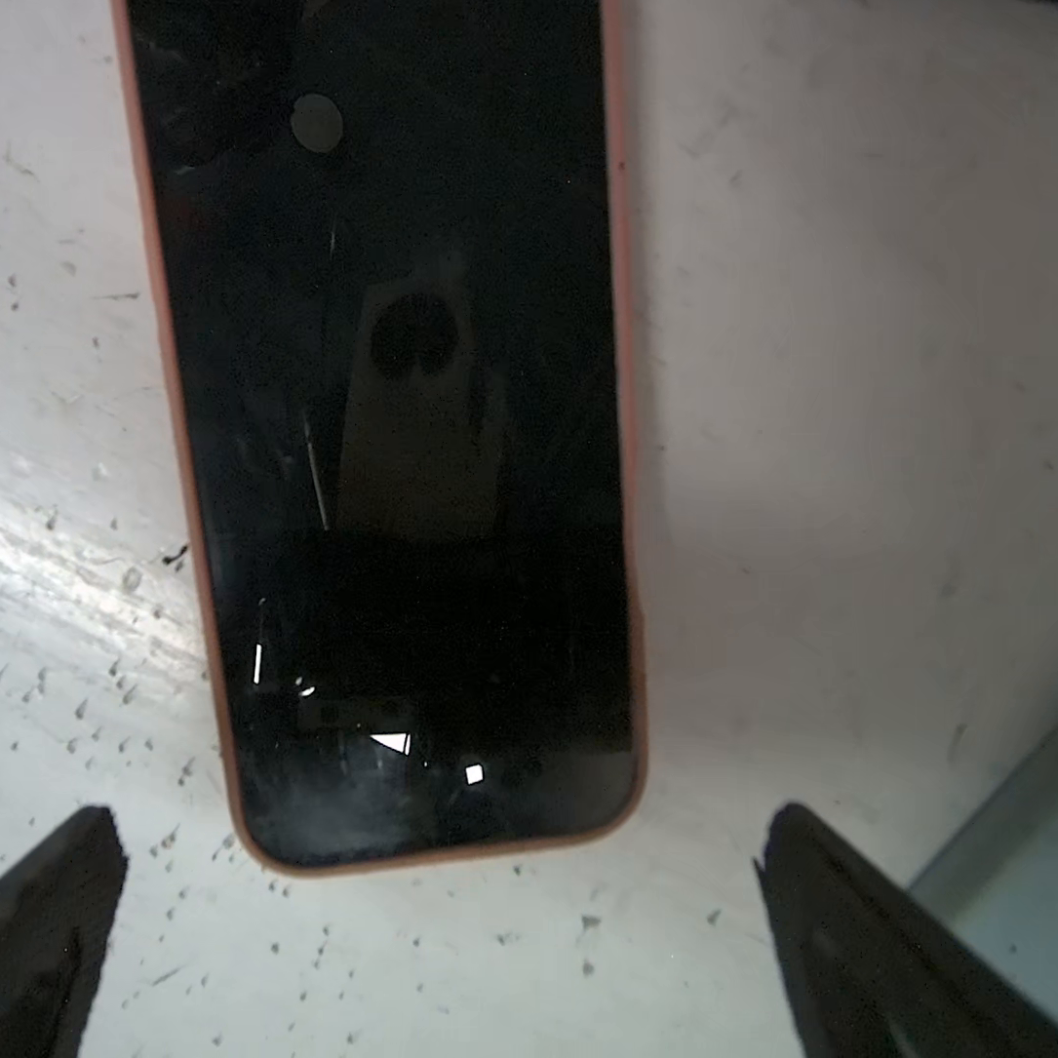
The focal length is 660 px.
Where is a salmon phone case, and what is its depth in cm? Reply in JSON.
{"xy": [365, 40], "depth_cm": 9.8}
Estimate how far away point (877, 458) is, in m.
0.121
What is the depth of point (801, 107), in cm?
11.2
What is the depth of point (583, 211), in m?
0.103
